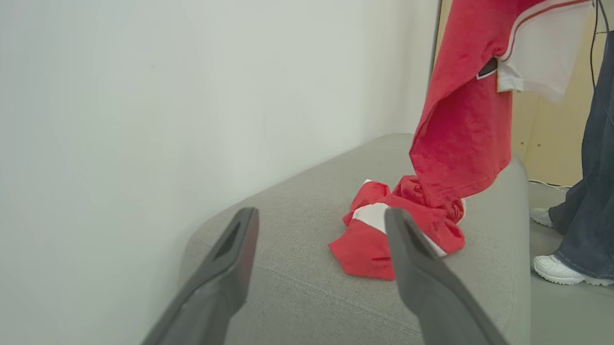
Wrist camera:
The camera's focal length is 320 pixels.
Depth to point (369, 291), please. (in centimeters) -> Around 39.8 centimeters
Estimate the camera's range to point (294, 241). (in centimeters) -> Around 48.9 centimeters
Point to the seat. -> (315, 317)
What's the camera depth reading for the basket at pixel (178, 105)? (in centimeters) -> I can't find the basket in this picture.
